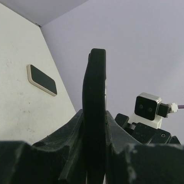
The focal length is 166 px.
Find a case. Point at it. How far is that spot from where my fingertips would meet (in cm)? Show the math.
Where the fingertips would meet: at (95, 112), depth ≈ 14.9 cm
Case: at (94, 84), depth ≈ 8.4 cm
Ahead = object depth - fingertip depth = 8.4 - 14.9 = -6.5 cm
Right of the fingertips ≈ 0.2 cm
Down from the fingertips ≈ -2.2 cm
Straight-line distance = sqrt(ahead^2 + right^2 + down^2) = sqrt((-6.5)^2 + 0.2^2 + (-2.2)^2) = 6.9 cm
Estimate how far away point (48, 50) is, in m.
0.789
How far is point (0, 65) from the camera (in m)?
0.434
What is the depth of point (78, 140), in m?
0.081
